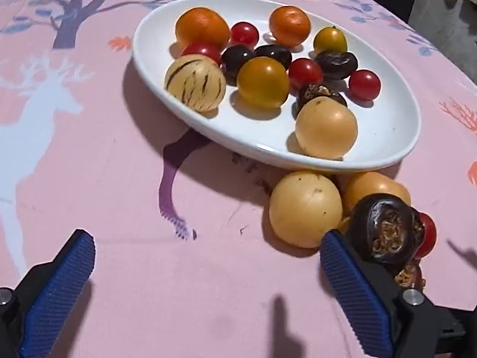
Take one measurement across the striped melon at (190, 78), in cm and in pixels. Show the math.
True size ≈ 4.1 cm
Edge pixels: (168, 67), (224, 95)
Size in pixels = √((224 - 168)² + (95 - 67)²) = 63 px
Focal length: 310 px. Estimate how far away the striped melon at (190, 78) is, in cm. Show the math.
Distance from the camera = focal length × true size / size in pixels = 310 × 4.1 / 63 = 20.2 cm
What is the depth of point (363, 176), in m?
0.164
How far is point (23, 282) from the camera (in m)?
0.076
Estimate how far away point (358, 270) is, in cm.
8.4
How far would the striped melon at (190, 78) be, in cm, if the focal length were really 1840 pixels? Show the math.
Distance from the camera = focal length × true size / size in pixels = 1840 × 4.1 / 63 = 119.7 cm
